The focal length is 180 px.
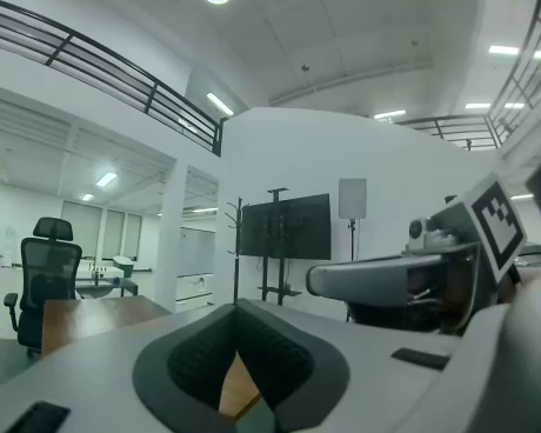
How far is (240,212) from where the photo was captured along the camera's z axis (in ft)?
7.46

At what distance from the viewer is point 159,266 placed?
2.06m

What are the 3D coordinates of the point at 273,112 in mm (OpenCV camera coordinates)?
(105, -1813, 2878)

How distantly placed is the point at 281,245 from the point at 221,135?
277.2cm

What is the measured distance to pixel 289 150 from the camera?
2625mm

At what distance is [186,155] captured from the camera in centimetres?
244.5

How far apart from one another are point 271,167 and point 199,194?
9.107 feet

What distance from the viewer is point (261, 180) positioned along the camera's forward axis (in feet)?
8.97

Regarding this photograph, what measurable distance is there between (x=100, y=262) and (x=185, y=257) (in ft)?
15.61

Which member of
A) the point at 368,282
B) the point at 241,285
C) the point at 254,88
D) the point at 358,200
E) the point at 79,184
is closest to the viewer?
the point at 368,282

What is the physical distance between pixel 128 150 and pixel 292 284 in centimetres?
320.3

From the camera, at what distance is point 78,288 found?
106.1 cm

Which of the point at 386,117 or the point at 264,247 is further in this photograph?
the point at 386,117

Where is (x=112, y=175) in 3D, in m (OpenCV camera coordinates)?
(-2.814, -0.762, 2.378)

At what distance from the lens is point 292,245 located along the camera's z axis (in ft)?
6.54

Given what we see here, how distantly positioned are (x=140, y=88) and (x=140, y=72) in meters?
0.31

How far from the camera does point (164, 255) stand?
207.3 cm

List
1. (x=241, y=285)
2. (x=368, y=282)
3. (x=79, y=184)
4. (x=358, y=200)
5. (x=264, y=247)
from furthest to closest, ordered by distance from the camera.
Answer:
(x=79, y=184), (x=241, y=285), (x=264, y=247), (x=358, y=200), (x=368, y=282)

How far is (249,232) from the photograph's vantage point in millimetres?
2328

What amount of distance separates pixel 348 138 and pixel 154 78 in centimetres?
306.3

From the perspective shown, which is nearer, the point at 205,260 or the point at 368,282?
the point at 368,282

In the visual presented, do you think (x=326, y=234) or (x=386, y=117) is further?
(x=386, y=117)

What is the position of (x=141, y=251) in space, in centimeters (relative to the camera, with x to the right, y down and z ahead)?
(-482.4, 135.7, 554.3)
